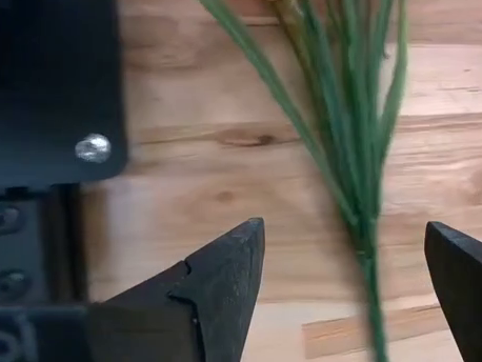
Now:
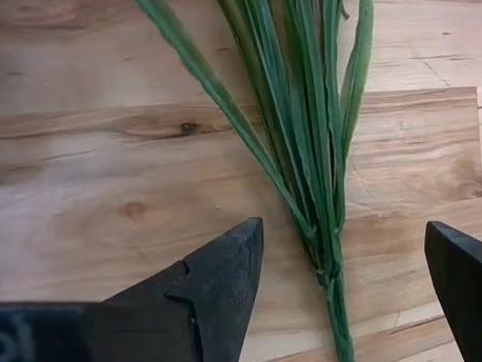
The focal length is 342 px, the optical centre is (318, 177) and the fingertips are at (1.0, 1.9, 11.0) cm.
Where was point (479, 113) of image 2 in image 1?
out of view
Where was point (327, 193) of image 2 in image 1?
[368, 192]
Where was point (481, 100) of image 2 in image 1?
out of view
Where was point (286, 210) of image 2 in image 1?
[335, 203]
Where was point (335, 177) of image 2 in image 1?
[374, 180]
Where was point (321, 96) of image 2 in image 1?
[366, 118]
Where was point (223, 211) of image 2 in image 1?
[290, 201]
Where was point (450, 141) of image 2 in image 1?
[469, 156]
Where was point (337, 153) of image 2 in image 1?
[376, 161]
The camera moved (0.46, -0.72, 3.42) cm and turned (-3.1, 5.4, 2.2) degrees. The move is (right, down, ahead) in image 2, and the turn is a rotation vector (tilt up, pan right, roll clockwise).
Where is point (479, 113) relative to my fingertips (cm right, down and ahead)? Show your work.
In image 1: out of view, so can't triangulate
Estimated depth ≈ 13.3 cm
Right of the camera = (x − centre x) × depth ÷ focal length = (479 − 318) × 13.3 ÷ 342 = 6.3 cm
Down from the camera = (y − centre y) × depth ÷ focal length = (113 − 177) × 13.3 ÷ 342 = -2.5 cm
Offset = (right, down, depth) − fingertips = (6.3, -2.5, 13.3) − (1.0, 1.9, 11.0) = (5.3, -4.4, 2.3) cm
Would the fingertips close on that exact spot? no
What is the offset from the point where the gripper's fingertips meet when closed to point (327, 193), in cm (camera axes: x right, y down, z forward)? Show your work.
In image 1: (368, 192)
Lens distortion: small
Without the rotation = (368, 192) rotated by (3.1, -5.4, -2.2) degrees = (336, 172)
Parallax in y = 172 − 193 = -21 px
Pixels from centre = 172 − 177 = -5 px
Depth = (focal length × move down − pixels from centre × move ahead) ÷ parallax = (342 × (-0.72) − (-5) × 3.42) ÷ (-21) = (-246.24 − (-17.1)) ÷ (-21) = -229.14 ÷ (-21) = 10.9 cm
Right of the camera = (x − centre x) × depth ÷ focal length = (327 − 318) × 10.9 ÷ 342 = 0.3 cm
Down from the camera = (y − centre y) × depth ÷ focal length = (193 − 177) × 10.9 ÷ 342 = 0.5 cm
Offset = (right, down, depth) − fingertips = (0.3, 0.5, 10.9) − (1.0, 1.9, 11.0) = (-0.7, -1.4, -0.1) cm
Would the fingertips close on that exact spot? maybe
